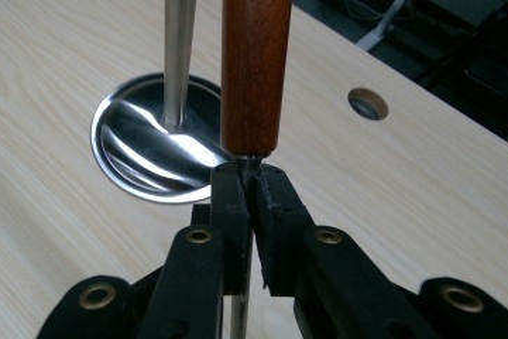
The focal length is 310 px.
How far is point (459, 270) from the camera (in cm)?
26.8
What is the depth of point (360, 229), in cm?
27.2
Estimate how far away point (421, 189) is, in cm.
30.5
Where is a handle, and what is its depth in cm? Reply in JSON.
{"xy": [254, 17], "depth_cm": 7.8}
